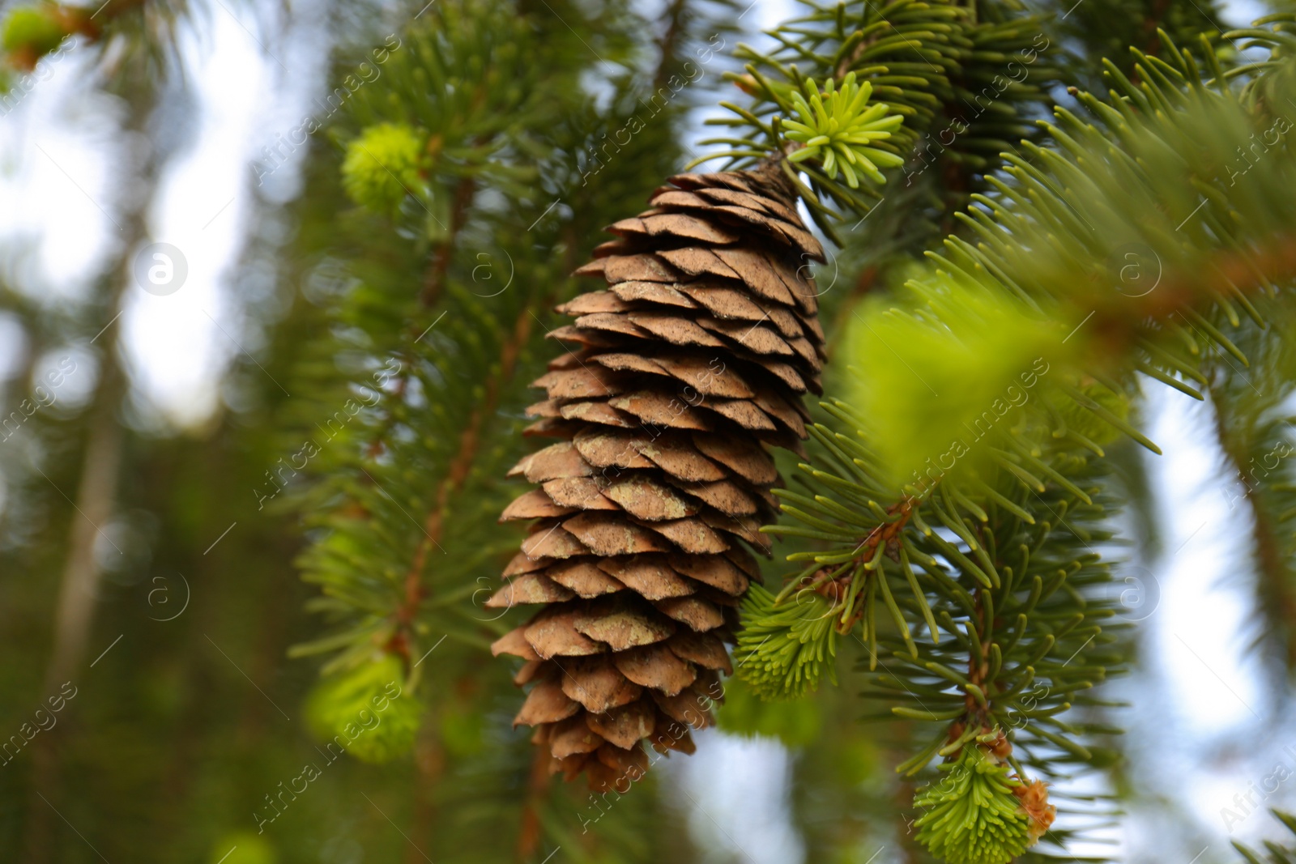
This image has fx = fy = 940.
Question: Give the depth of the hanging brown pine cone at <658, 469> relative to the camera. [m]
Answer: Roughly 0.170 metres from the viewpoint.

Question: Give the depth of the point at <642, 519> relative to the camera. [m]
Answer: Roughly 0.163 metres from the viewpoint.

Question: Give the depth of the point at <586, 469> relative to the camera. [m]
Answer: Roughly 0.171 metres from the viewpoint.

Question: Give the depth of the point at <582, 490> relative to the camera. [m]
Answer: Roughly 0.167 metres from the viewpoint.

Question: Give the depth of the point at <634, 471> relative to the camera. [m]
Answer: Roughly 0.171 metres from the viewpoint.

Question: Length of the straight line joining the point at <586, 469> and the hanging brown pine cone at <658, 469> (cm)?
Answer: About 1.3 centimetres.

